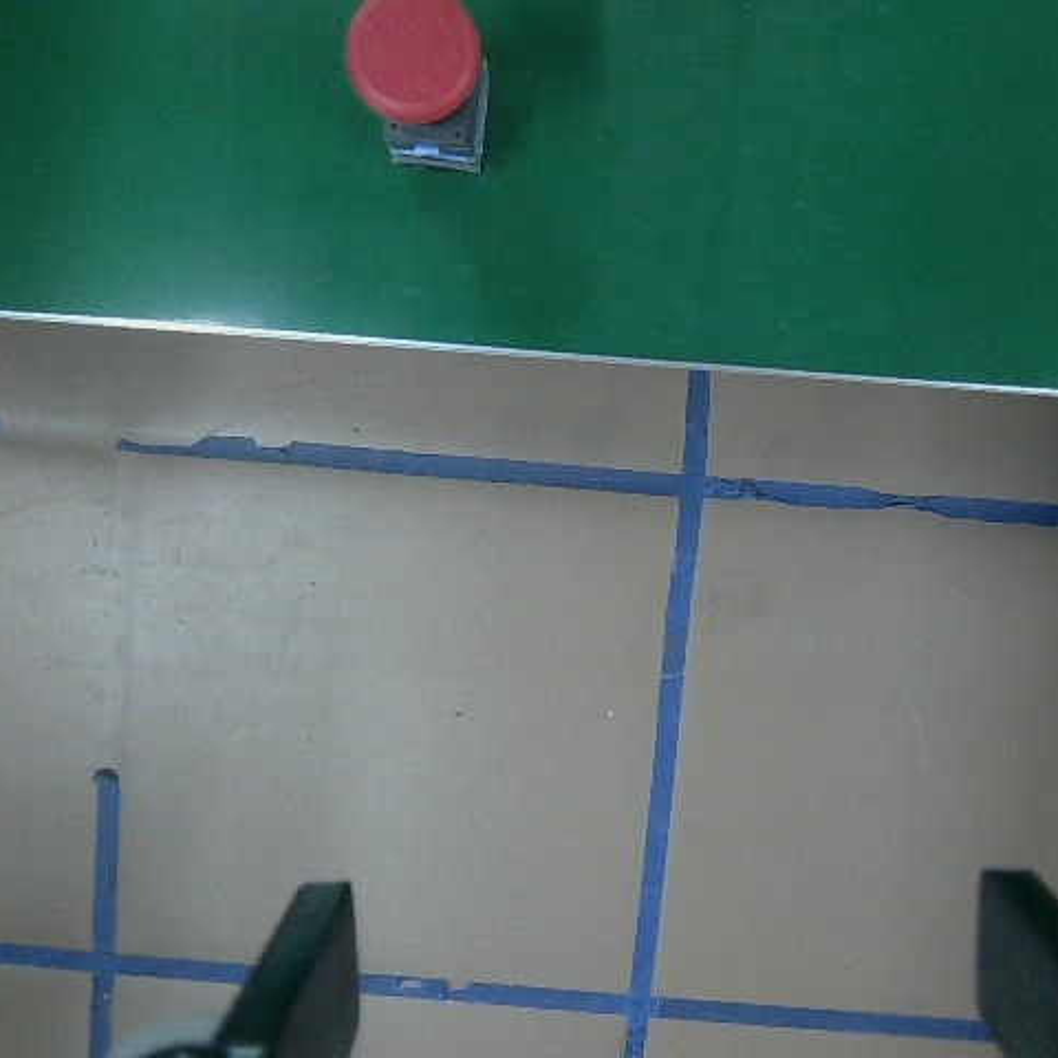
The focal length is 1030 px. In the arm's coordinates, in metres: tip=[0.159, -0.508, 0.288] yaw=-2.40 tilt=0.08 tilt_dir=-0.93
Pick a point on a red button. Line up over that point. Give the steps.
Red button: at (411, 49)
Going straight down, the gripper lands at: (609, 637)
Gap right in the image: about -0.057 m
Gap up in the image: about 0.194 m
Image right, in the arm's axes = (cos(yaw), sin(yaw)) = (cos(-2.40), sin(-2.40)) = (-0.737, -0.675)
Image up, in the arm's axes = (-sin(yaw), cos(yaw)) = (0.675, -0.737)
Move = gap right * image right + gap up * image up = -0.057 * (-0.737, -0.675) + 0.194 * (0.675, -0.737) = (0.173, -0.105) m
Goal = tip + move = (0.159, -0.508) + (0.173, -0.105) = (0.332, -0.613) m
Distance to move = sqrt(0.173^2 + (-0.105)^2) = 0.202 m
Lined up before the move (within 0.02 m)? 0.202 >= 0.02, so no
